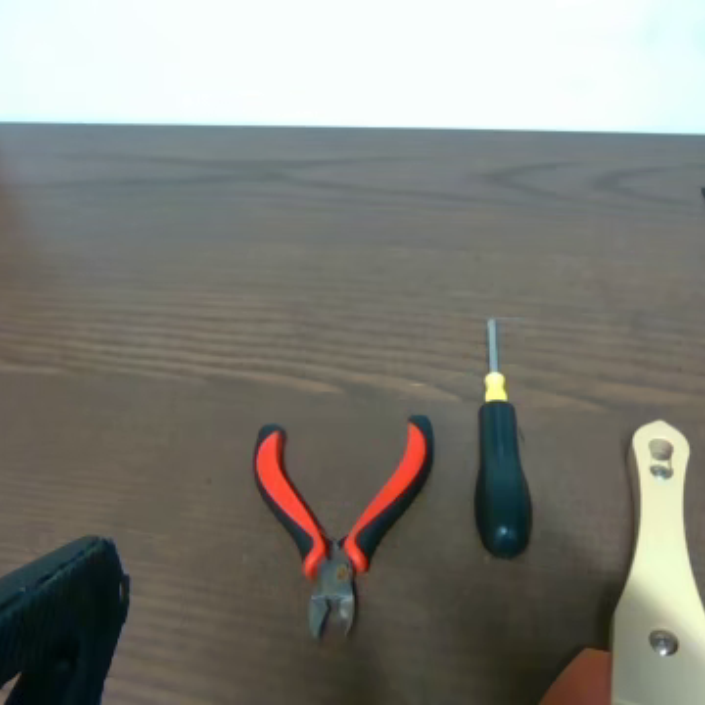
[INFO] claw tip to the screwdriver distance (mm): 173
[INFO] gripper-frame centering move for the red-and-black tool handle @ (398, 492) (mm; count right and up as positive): -16, -105
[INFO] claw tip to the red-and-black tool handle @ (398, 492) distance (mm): 186
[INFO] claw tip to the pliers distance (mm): 173
